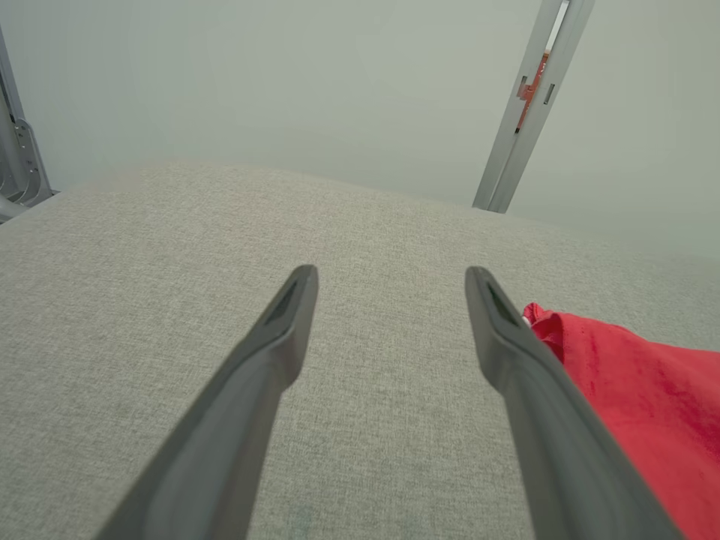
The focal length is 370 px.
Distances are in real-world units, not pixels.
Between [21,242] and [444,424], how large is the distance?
34.0cm

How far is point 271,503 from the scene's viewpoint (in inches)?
6.54

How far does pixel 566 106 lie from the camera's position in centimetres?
62.3

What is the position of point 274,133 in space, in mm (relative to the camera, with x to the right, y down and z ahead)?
(-169, -272, 721)

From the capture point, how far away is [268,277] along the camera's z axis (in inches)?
10.83

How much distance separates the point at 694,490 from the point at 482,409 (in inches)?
4.07

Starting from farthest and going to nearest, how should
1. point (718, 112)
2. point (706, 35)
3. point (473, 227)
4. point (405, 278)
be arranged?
point (718, 112) > point (706, 35) > point (473, 227) > point (405, 278)

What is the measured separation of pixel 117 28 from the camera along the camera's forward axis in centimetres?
64.6

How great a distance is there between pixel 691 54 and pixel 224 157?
34.38 inches

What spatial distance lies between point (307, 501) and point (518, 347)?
0.141 metres

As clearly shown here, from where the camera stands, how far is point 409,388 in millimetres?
215

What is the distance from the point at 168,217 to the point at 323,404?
22.9 centimetres

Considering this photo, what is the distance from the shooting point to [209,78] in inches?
26.67

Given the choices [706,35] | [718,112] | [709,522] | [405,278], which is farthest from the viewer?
[718,112]

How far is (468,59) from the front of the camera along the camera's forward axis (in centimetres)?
60.2

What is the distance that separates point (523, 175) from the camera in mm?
705

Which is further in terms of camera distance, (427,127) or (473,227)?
(427,127)

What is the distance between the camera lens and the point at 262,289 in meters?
0.264

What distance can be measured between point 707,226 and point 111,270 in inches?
39.96

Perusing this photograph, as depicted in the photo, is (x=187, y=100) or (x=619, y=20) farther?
(x=187, y=100)

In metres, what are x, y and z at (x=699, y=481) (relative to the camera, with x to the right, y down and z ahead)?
(0.163, 0.103, 0.162)

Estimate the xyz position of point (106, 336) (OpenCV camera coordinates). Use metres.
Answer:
(-0.149, 0.039, 0.221)

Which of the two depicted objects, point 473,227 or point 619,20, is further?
point 619,20
